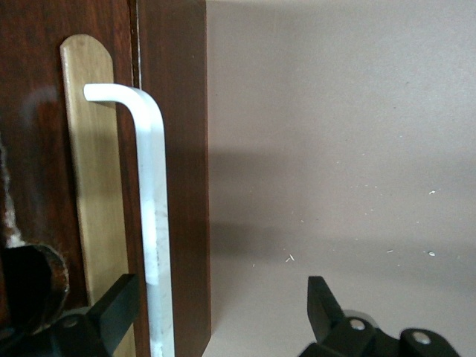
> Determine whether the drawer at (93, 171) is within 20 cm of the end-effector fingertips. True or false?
True.
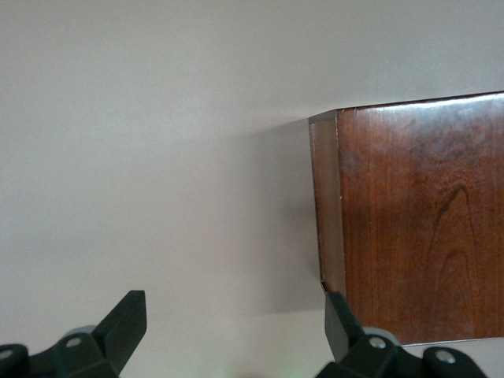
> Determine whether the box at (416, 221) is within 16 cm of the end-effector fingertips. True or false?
False.
